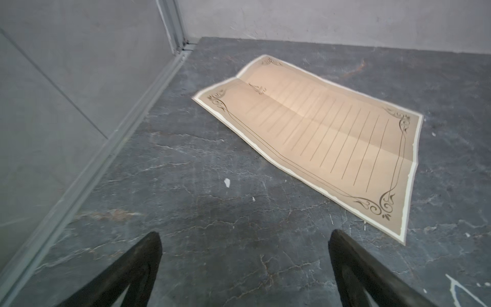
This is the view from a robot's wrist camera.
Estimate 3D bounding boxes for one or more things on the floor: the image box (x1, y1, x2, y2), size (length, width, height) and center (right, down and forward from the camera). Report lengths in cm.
- beige lined paper sheet: [193, 55, 422, 244]; [25.6, 17.6, 2.9]; [8.9, -5.4, 22.9] cm

